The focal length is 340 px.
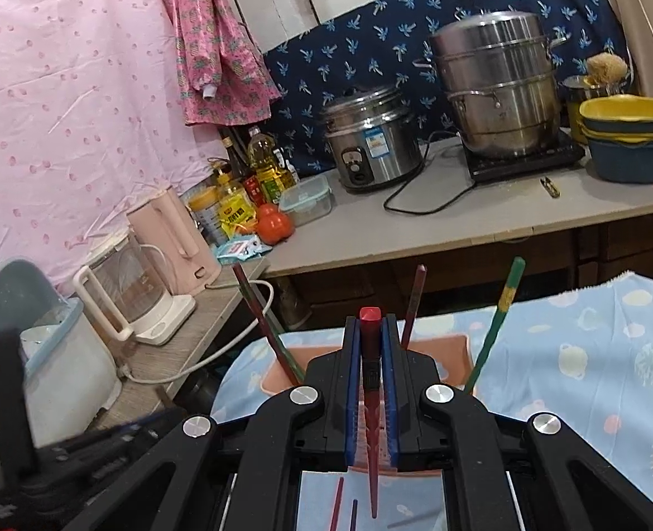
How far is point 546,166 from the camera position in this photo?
62.8 cm

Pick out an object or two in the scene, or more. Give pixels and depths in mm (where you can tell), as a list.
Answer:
- counter (481, 214): 619 mm
- red chopstick (371, 370)
- holder (281, 373): 334 mm
- steel steamer pot (498, 85): 571 mm
- rice cooker (373, 141): 837 mm

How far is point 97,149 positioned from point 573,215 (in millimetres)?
1133

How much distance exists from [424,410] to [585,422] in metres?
0.32

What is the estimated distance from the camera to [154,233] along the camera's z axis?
2.259ft

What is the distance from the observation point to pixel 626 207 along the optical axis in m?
0.43

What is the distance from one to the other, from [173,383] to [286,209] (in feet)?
1.76

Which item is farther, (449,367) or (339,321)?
(339,321)

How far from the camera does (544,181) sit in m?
0.61

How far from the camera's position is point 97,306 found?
59.0 centimetres

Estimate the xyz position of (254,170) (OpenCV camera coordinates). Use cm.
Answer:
(-23.2, -29.6, 105.5)

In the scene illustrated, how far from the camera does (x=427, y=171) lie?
0.92m

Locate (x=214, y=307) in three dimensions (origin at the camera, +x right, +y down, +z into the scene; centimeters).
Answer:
(-23.0, 8.7, 67.6)

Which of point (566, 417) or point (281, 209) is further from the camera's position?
point (281, 209)

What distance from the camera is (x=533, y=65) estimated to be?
0.53 metres

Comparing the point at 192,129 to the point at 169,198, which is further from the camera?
the point at 192,129

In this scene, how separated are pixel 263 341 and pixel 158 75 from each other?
97.0 cm

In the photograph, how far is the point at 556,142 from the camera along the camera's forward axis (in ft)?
2.08
